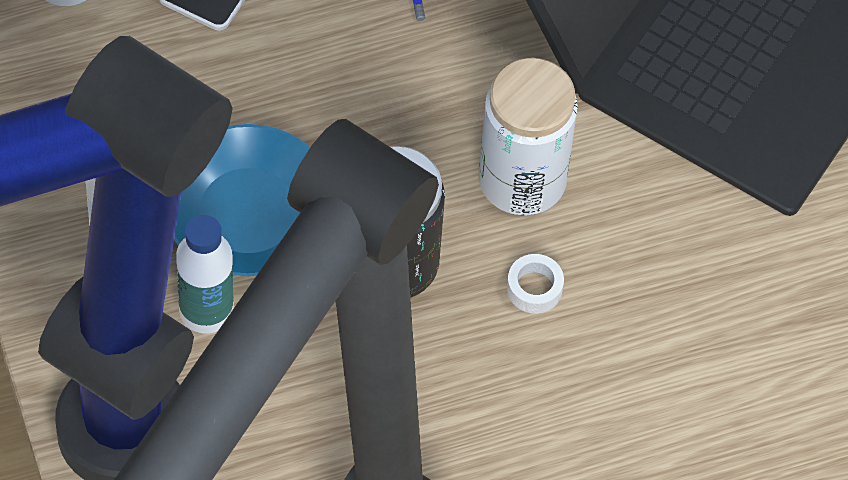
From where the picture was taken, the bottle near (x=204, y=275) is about 3.10 meters away.
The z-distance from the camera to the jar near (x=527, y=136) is 3.14 meters.
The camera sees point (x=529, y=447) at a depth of 3.16 meters.
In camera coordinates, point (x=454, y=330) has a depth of 3.20 meters.
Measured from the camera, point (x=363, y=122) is 3.30 meters away.
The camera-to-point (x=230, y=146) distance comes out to 3.27 meters.
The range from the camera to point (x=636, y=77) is 3.32 meters.
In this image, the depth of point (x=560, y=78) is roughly 3.15 meters.
